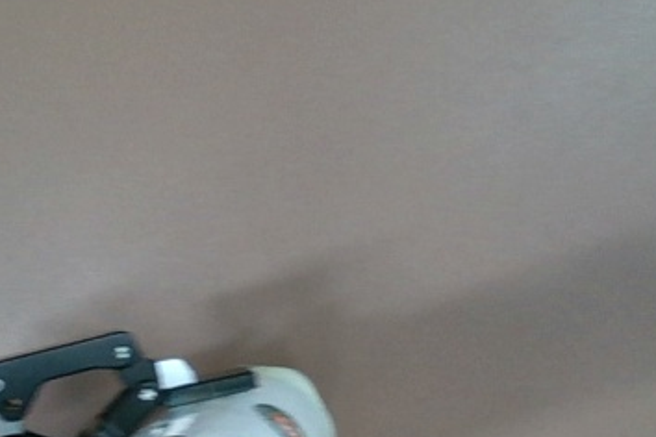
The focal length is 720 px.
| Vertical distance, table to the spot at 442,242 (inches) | 0 |
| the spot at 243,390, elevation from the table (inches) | 4 |
